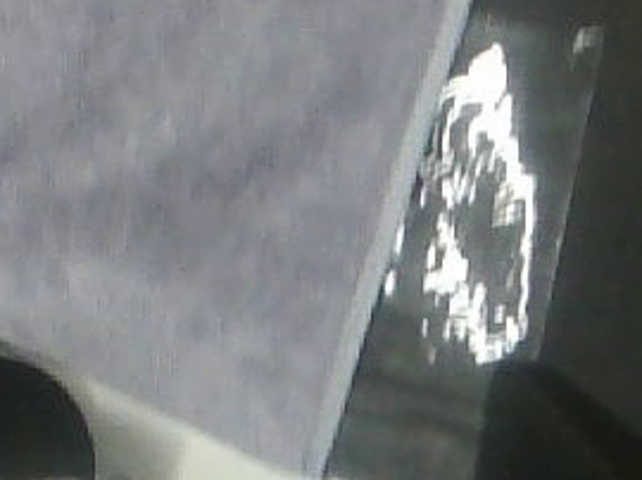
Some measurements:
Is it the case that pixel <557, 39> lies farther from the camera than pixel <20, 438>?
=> No
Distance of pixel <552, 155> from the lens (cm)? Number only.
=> 28.9
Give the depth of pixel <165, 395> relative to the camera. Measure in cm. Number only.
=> 31.9
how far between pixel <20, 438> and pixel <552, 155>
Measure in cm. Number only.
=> 42.0
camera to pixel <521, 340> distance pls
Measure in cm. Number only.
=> 29.7
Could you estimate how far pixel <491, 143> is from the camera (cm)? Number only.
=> 29.1
